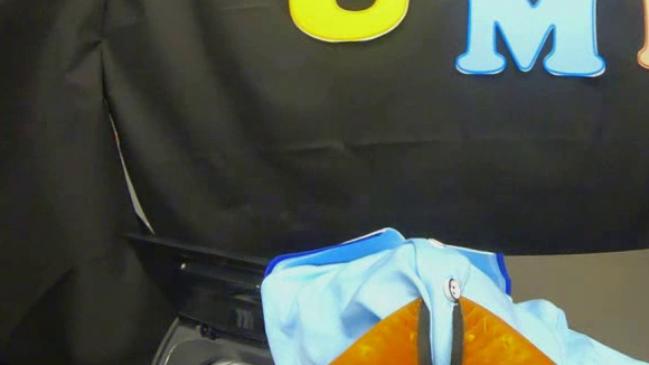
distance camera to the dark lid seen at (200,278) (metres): 0.485
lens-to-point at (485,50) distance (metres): 0.703
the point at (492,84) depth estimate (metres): 0.730
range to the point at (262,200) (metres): 0.936
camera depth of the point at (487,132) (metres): 0.777
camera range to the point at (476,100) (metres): 0.755
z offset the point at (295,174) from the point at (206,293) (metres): 0.382
